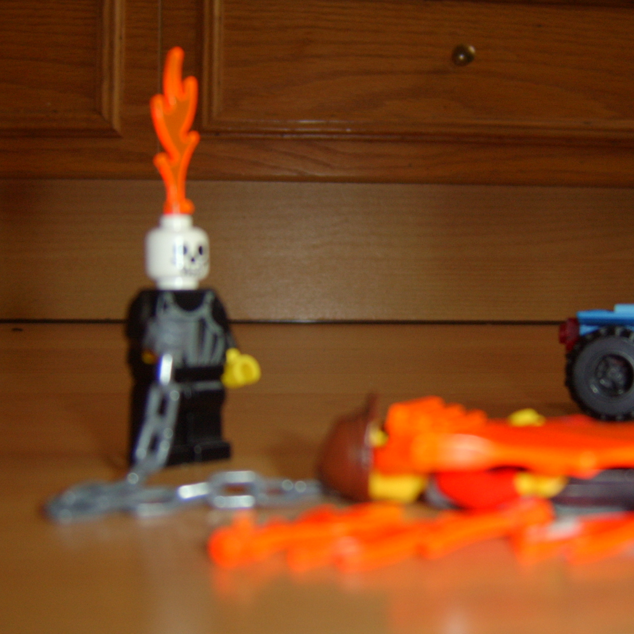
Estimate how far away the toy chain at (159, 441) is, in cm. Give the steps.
Edge pixels: (55, 496), (319, 496)
True size ~ 3.6 cm
Size in the image = 319 - 55 = 264 px
Focal length ~ 800 px
Distance = focal length * true size / size in the image = 800 * 3.6 / 264 = 10.9 cm
